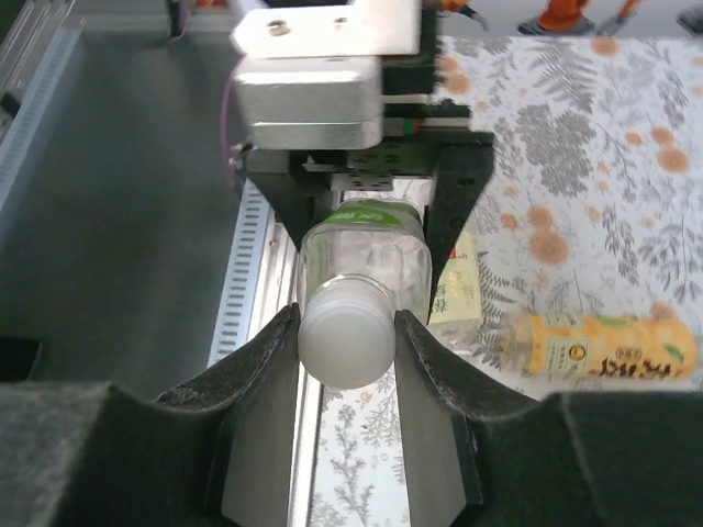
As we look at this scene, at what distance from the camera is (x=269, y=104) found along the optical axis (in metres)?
0.124

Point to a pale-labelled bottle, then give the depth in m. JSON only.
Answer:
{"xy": [456, 288], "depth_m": 0.447}

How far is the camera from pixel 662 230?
523 mm

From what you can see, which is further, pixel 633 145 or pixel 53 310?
pixel 633 145

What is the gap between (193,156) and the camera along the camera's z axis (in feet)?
1.986

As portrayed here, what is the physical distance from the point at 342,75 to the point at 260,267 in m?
0.432

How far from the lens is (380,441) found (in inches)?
17.42

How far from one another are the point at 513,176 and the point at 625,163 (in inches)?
5.91

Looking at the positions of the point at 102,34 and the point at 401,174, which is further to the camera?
the point at 102,34

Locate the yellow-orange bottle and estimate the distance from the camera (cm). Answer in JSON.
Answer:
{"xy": [604, 343], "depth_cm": 41.0}

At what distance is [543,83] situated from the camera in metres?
0.627

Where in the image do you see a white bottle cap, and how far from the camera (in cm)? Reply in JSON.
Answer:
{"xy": [346, 340], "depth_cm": 14.4}

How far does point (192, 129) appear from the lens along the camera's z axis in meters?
0.626

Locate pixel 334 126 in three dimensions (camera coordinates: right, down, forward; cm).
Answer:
(-0.6, -4.0, 12.8)

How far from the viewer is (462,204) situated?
192 mm

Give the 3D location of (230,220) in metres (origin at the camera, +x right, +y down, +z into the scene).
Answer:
(-0.160, -0.054, 0.560)

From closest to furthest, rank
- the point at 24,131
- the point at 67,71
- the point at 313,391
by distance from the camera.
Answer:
the point at 313,391
the point at 24,131
the point at 67,71

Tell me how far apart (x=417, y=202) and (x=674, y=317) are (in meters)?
0.319

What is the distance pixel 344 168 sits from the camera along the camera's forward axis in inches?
8.27

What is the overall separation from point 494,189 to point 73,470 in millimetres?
574
